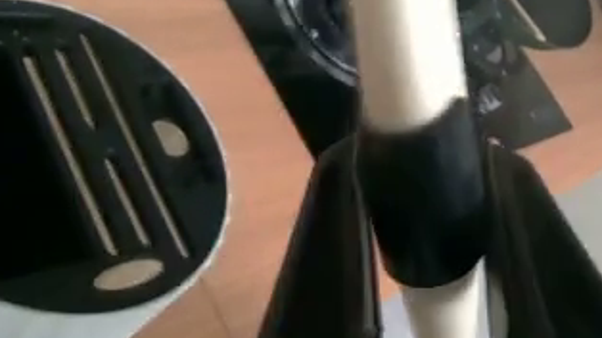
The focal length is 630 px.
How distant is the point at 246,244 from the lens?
1.624 ft

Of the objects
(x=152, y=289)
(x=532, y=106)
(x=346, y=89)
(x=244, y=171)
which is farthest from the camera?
(x=532, y=106)

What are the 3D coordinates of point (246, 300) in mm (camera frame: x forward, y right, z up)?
(469, -40, -98)

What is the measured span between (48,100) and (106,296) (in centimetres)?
7.5

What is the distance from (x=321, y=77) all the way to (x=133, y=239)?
476 millimetres

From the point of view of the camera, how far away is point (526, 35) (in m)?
0.808

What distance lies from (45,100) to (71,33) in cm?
3.4

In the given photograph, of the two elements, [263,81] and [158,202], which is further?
[263,81]

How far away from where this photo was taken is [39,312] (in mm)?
194

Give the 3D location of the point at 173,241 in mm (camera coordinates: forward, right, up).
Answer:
(231, -46, -26)

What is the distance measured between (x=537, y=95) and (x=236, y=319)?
2.349 feet

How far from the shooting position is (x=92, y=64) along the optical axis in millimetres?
249

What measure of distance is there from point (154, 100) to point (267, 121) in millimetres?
331

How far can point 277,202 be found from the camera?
540 mm

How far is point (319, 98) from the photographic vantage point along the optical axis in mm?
655

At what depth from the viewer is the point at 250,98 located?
58.9 cm

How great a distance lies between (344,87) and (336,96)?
1.9cm

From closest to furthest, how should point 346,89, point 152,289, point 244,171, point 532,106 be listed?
1. point 152,289
2. point 244,171
3. point 346,89
4. point 532,106

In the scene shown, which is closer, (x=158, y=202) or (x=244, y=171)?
(x=158, y=202)

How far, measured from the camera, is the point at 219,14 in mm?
623

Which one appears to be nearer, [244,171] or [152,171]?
[152,171]

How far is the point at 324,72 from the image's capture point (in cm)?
68.6

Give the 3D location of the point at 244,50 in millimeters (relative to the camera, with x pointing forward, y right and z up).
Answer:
(617, -54, 112)
